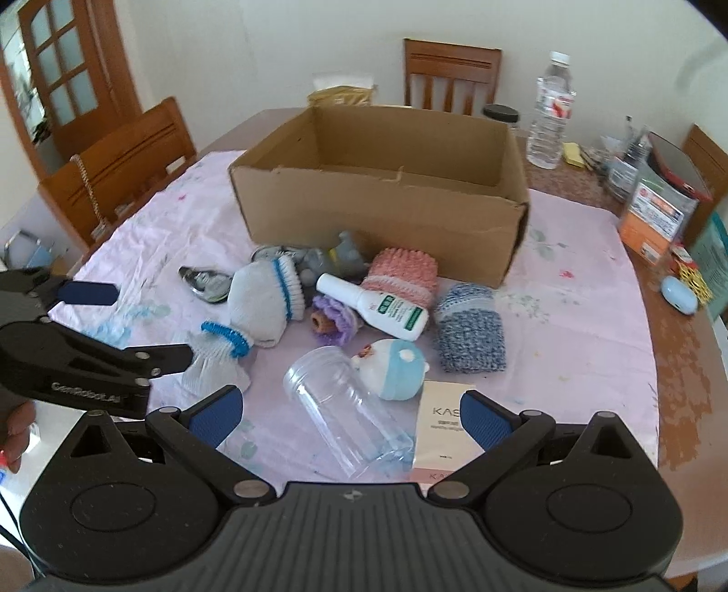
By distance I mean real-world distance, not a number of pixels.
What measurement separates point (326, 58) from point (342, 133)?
1106 millimetres

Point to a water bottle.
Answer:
[551,119]

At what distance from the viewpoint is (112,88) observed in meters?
1.341

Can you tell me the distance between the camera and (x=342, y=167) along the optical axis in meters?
0.499

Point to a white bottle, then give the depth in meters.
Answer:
(378, 308), 0.258 meters

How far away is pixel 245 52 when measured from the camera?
3.984 feet

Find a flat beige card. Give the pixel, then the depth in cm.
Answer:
(444, 424), 21.6 cm

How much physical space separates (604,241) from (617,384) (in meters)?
0.224

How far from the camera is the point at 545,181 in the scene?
468 mm

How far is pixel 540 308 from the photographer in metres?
0.298

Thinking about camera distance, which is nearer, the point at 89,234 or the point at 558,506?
the point at 558,506

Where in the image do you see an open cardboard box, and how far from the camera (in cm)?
(378, 214), 29.6 cm

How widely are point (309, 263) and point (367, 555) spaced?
0.278 metres

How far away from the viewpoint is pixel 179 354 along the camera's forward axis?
0.612 feet

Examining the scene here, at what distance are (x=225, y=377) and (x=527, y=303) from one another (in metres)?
0.282

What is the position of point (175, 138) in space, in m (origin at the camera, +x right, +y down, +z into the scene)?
(-0.417, -0.410, 0.646)

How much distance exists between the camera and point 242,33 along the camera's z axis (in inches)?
44.50

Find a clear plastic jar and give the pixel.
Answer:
(346, 415)

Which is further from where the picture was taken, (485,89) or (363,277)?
(485,89)

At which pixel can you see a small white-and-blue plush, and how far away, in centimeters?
(396, 369), 22.8 centimeters

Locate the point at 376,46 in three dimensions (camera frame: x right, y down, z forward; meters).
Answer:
(0.099, -1.088, 1.074)

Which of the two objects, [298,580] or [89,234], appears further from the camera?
[89,234]

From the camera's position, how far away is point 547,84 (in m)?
0.390
